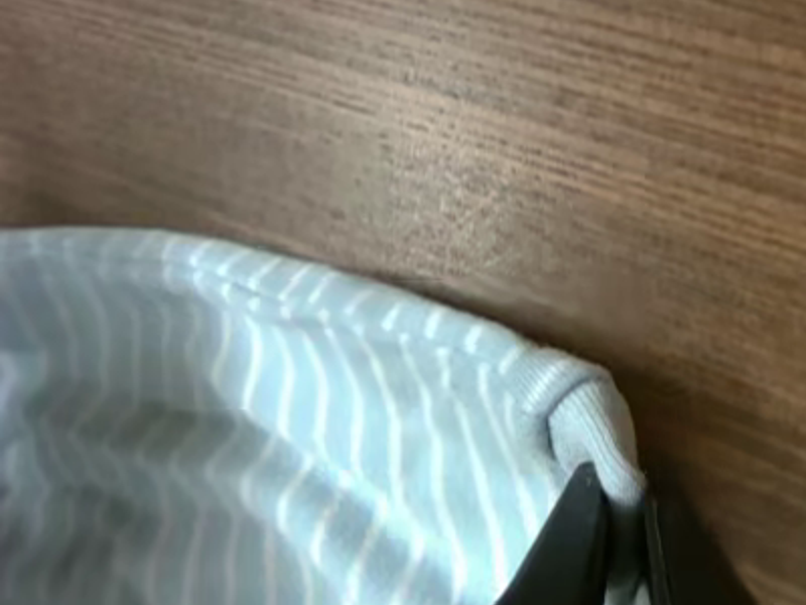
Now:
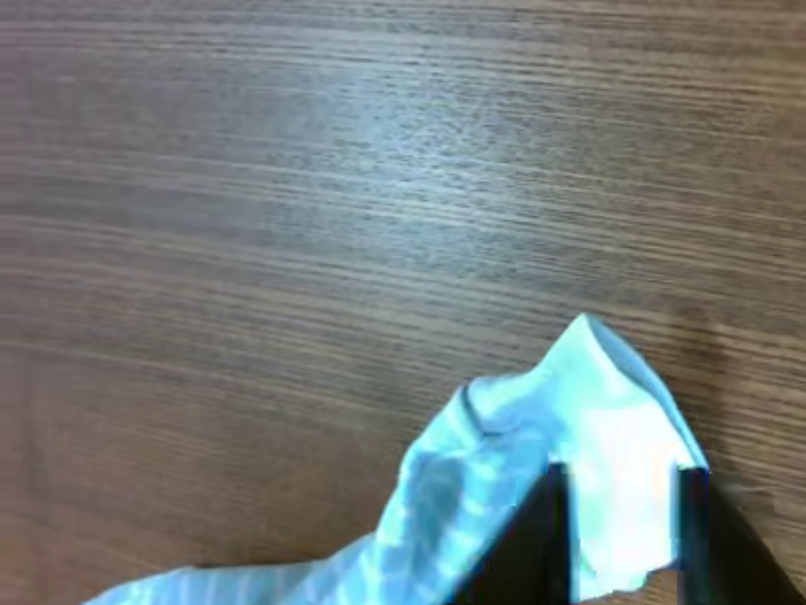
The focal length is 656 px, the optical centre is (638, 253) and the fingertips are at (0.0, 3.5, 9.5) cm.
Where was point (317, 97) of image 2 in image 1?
[291, 140]
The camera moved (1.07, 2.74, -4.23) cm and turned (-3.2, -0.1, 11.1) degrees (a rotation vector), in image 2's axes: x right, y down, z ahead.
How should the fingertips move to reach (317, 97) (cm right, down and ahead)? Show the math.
In image 1: (291, 140)
Lens distortion: small
With the camera's turn undone = (291, 140) rotated by (3.2, 0.1, -11.1) degrees = (271, 172)
Shift in y = 172 − 97 = 75 px
Pixels from centre = 172 − 253 = -81 px
Depth = (focal length × move down − pixels from centre × move ahead) ÷ shift = (656 × 2.74 − (-81) × (-4.23)) ÷ 75 = (1797.44 − 342.63) ÷ 75 = 1454.81 ÷ 75 = 19.4 cm
Right of the camera = (x − centre x) × depth ÷ focal length = (317 − 638) × 19.4 ÷ 656 = -9.5 cm
Down from the camera = (y − centre y) × depth ÷ focal length = (97 − 253) × 19.4 ÷ 656 = -4.6 cm
Offset = (right, down, depth) − fingertips = (-9.5, -4.6, 19.4) − (0.0, 3.5, 9.5) = (-9.5, -8.1, 9.9) cm
Between the fingers? no
